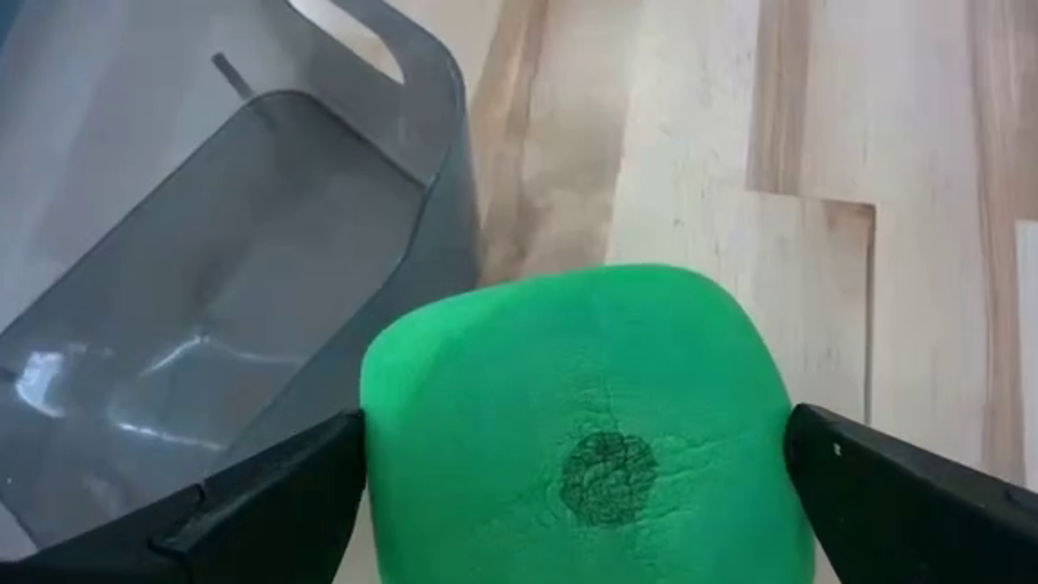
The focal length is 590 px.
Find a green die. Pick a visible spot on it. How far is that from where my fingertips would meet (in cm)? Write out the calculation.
Where the fingertips would meet: at (585, 432), depth: about 11.0 cm
Green die: at (584, 458), depth: about 9.2 cm
Forward = object depth - fingertip depth = 9.2 - 11.0 = -1.8 cm
Right of the fingertips: about -0.2 cm
Down from the fingertips: about 0.1 cm
Total distance = sqrt(forward^2 + right^2 + down^2) = sqrt((-1.8)^2 + (-0.2)^2 + 0.1^2) = 1.8 cm
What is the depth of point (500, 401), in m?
0.094
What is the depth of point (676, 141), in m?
0.194
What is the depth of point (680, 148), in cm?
19.3
